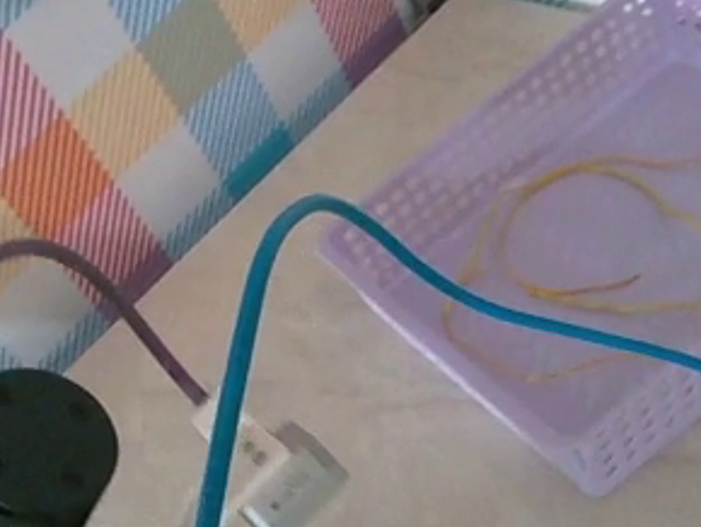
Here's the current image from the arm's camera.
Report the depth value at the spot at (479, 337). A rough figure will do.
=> 69 cm.
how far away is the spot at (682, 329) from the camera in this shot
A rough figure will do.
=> 64 cm.
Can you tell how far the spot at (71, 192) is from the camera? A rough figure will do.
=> 82 cm.
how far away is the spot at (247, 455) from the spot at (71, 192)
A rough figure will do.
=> 51 cm.
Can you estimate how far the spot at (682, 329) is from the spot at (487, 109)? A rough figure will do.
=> 20 cm.
